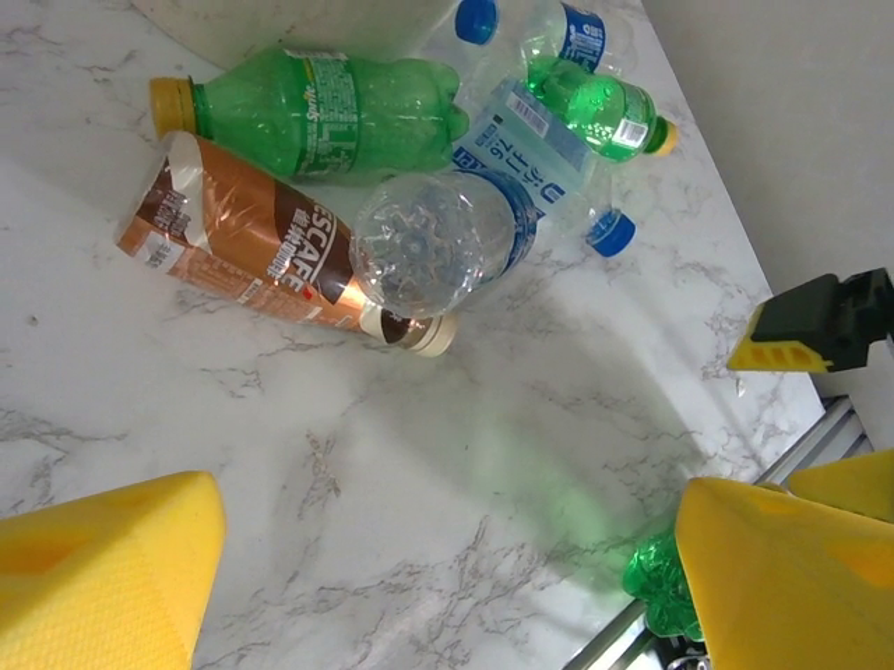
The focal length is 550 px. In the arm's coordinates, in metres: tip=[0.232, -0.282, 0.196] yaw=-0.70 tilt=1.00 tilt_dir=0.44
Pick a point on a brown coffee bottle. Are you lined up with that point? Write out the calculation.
Brown coffee bottle: at (245, 231)
Going straight down, the gripper lands at: (223, 519)
Error right in the picture: about -0.020 m (measured in the arm's xy plane; from this camera angle, the point appears right of the landing spot)
Error up in the picture: about 0.110 m
Picture right, in the arm's axes = (cos(yaw), sin(yaw)) = (cos(-0.70), sin(-0.70)) = (0.765, -0.644)
Picture up, in the arm's axes = (-sin(yaw), cos(yaw)) = (0.644, 0.765)
Move = error right * picture right + error up * picture up = -0.020 * (0.765, -0.644) + 0.110 * (0.644, 0.765) = (0.056, 0.097) m
Goal = tip + move = (0.232, -0.282) + (0.056, 0.097) = (0.288, -0.185) m
Length of the move = sqrt(0.056^2 + 0.097^2) = 0.112 m
Lined up (within 0.02 m)? 0.112 >= 0.02, so no
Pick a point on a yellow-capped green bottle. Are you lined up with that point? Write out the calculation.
Yellow-capped green bottle: at (328, 113)
Going straight down, the gripper lands at: (223, 519)
Error right in the picture: about 0.010 m
Error up in the picture: about 0.186 m
Picture right, in the arm's axes = (cos(yaw), sin(yaw)) = (cos(-0.70), sin(-0.70)) = (0.765, -0.644)
Picture up, in the arm's axes = (-sin(yaw), cos(yaw)) = (0.644, 0.765)
Move = error right * picture right + error up * picture up = 0.010 * (0.765, -0.644) + 0.186 * (0.644, 0.765) = (0.127, 0.136) m
Goal = tip + move = (0.232, -0.282) + (0.127, 0.136) = (0.359, -0.146) m
Length of the move = sqrt(0.127^2 + 0.136^2) = 0.186 m
Lined up (within 0.02 m)? 0.186 >= 0.02, so no
